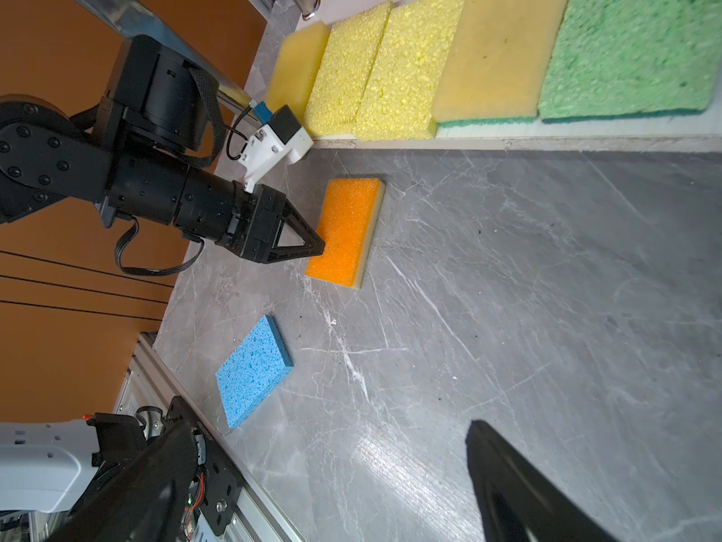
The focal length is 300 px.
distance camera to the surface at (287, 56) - 14 inches
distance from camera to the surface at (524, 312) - 10 inches
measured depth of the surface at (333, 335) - 13 inches
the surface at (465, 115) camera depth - 9 inches
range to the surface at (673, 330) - 8 inches
